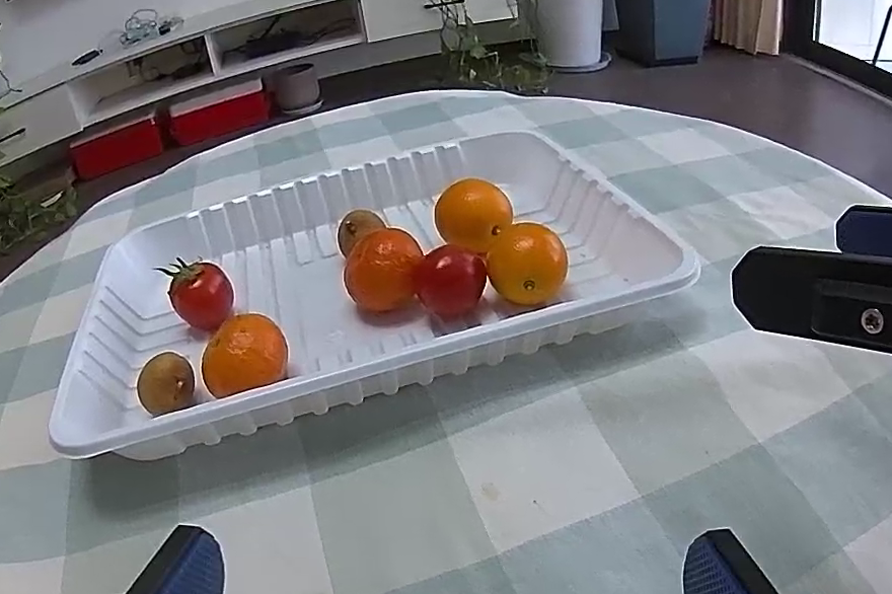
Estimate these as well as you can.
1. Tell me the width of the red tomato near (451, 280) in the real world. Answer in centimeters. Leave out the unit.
3.1
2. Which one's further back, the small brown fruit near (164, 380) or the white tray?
white tray
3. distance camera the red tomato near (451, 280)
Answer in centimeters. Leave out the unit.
27.1
